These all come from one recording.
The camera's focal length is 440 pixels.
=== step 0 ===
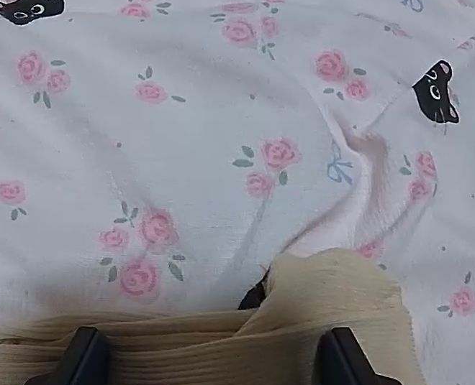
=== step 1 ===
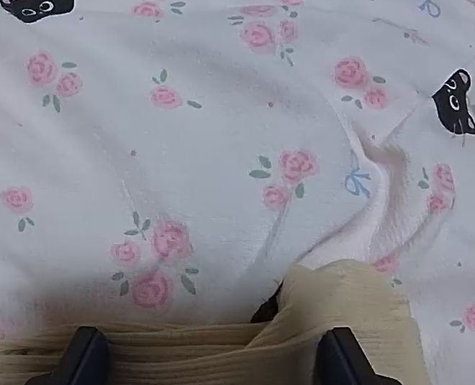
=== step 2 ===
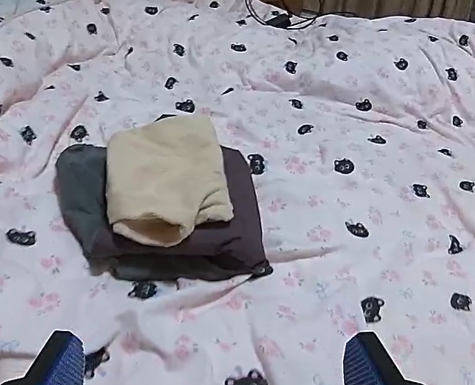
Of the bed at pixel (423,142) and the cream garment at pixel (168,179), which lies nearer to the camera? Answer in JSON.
{"answer": "cream garment"}
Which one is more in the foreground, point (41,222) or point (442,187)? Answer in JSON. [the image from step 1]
{"answer": "point (41,222)"}
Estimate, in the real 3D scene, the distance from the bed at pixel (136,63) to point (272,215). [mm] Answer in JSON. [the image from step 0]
{"answer_mm": 71}
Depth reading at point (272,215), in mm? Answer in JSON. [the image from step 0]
{"answer_mm": 135}
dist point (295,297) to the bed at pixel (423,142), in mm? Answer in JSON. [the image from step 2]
{"answer_mm": 516}
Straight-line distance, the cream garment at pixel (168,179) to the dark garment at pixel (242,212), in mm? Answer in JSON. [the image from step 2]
{"answer_mm": 79}
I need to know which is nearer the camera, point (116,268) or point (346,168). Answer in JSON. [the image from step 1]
{"answer": "point (116,268)"}
